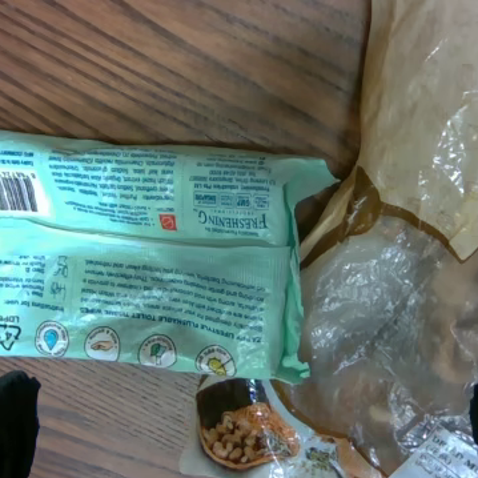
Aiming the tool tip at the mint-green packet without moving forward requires 39 millimeters left and 16 millimeters up.
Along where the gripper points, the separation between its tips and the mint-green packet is 49 millimeters.
